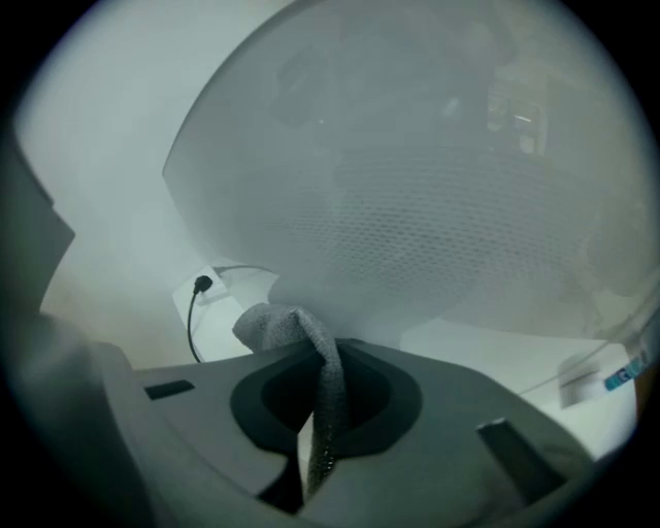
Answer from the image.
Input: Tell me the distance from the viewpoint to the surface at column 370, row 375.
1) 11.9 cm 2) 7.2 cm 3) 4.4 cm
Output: 2) 7.2 cm
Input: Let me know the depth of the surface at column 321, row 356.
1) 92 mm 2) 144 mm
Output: 1) 92 mm
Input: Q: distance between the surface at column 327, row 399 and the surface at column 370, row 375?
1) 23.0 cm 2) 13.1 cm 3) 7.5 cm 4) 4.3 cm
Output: 4) 4.3 cm
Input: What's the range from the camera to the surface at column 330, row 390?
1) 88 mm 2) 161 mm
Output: 1) 88 mm
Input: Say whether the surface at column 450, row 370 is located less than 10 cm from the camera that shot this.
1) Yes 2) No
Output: 1) Yes
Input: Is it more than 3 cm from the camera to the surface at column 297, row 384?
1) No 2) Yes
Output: 2) Yes
